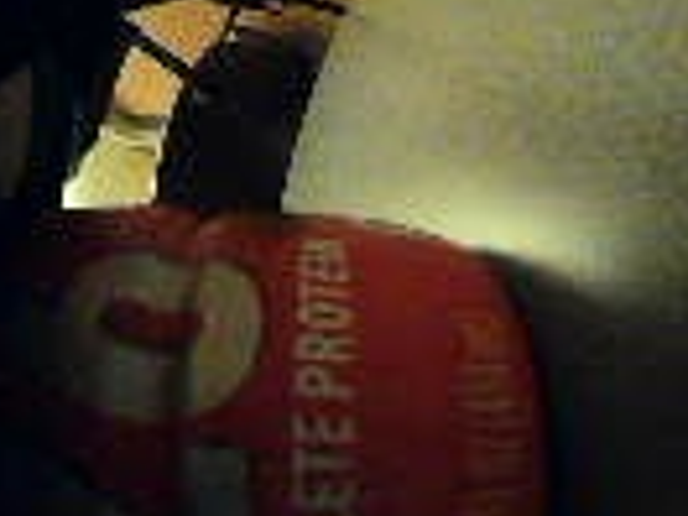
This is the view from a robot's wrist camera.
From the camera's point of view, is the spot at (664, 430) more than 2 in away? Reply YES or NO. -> YES
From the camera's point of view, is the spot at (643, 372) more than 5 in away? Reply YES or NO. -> NO
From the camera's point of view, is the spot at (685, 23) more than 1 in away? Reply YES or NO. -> YES
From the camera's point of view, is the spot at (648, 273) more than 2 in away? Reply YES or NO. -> YES
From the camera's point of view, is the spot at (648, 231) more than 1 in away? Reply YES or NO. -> YES
